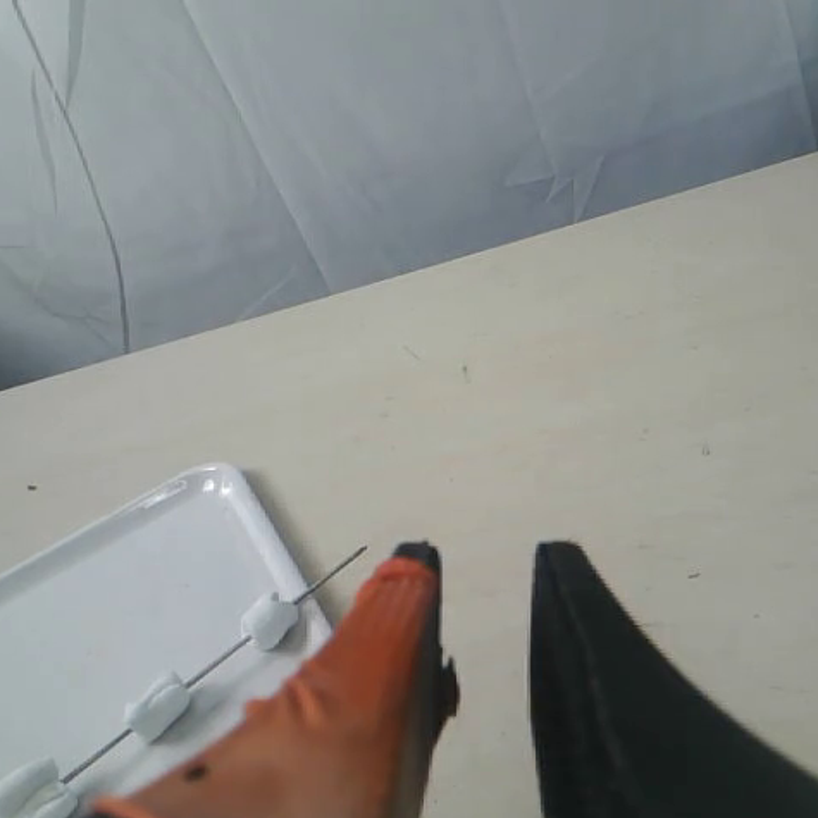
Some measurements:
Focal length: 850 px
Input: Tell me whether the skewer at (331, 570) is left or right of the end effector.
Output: Left.
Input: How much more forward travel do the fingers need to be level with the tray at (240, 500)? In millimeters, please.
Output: 324 mm.
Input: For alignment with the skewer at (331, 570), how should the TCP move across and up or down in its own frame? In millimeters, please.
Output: Left: 75 mm / down: 164 mm.
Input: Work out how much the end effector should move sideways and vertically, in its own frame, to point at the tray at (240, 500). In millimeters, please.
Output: Left: 137 mm / down: 160 mm.
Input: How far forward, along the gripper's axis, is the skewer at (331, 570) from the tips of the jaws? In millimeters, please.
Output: 258 mm.
